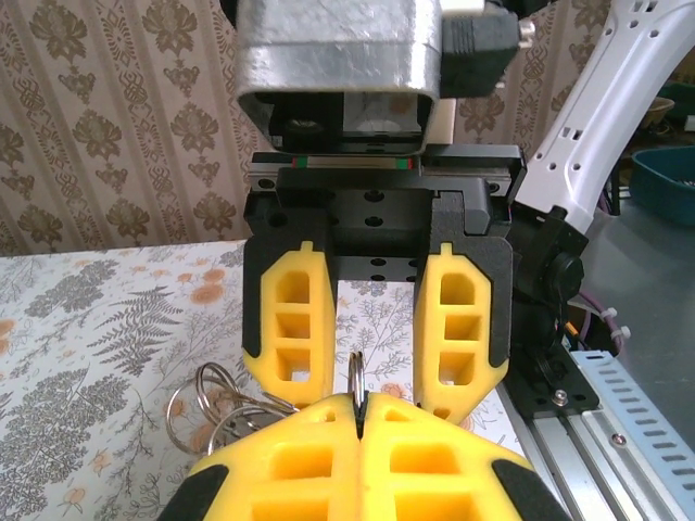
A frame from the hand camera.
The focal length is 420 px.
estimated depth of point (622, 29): 328 mm
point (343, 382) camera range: 405 mm
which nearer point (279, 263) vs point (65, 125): Point (279, 263)
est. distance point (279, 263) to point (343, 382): 295 mm
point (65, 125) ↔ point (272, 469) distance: 696 mm
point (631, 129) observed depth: 336 mm
